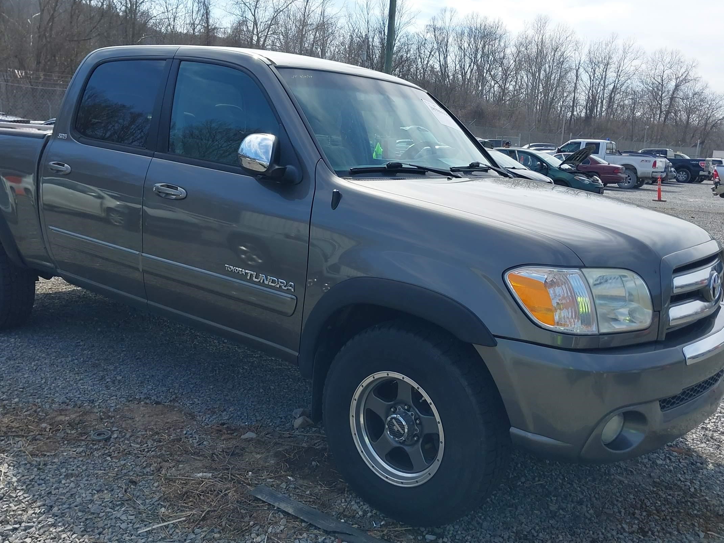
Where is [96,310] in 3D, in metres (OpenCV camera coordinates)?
(-2.25, 0.34, 5.83)

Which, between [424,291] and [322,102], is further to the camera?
[322,102]

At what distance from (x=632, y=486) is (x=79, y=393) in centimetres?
313

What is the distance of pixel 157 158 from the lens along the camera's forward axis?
3832mm

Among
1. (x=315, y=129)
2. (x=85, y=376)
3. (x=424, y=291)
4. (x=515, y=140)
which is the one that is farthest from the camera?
(x=515, y=140)

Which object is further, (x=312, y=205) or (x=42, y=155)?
(x=42, y=155)

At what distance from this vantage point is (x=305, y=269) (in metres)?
3.13

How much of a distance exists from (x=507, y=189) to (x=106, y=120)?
2.49m

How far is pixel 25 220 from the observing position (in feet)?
15.2

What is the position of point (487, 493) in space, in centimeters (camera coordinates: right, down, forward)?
(49, 87, 269)

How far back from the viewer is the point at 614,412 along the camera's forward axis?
248 cm

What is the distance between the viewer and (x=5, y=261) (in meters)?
4.90

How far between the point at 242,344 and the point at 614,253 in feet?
6.23

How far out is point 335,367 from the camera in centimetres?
301

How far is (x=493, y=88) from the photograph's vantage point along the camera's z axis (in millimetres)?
70206

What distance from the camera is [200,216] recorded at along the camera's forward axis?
353 cm

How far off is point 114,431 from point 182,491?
0.77m

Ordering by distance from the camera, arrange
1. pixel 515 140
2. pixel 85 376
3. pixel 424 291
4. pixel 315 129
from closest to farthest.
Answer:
pixel 424 291 < pixel 315 129 < pixel 85 376 < pixel 515 140

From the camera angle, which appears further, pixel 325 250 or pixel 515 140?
pixel 515 140

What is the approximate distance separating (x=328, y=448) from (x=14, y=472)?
4.83 feet

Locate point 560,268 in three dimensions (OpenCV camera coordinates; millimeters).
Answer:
(720, -9, 2502)

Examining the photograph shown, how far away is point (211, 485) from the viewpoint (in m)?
3.13

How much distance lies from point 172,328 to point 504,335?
11.6 ft
